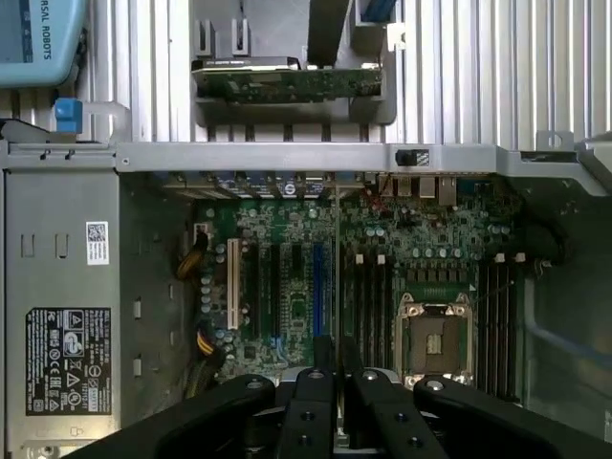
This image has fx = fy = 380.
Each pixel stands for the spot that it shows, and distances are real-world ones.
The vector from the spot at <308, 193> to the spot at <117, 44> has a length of 26 centimetres.
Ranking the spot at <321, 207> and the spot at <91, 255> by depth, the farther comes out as the spot at <321, 207>.
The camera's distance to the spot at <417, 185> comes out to 35 centimetres.
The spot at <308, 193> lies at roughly 32 centimetres from the camera.
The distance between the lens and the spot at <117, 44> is 38 centimetres.
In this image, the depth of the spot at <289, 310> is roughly 37 centimetres.
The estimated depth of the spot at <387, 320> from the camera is 37 centimetres.
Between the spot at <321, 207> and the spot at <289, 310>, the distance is 11 centimetres.
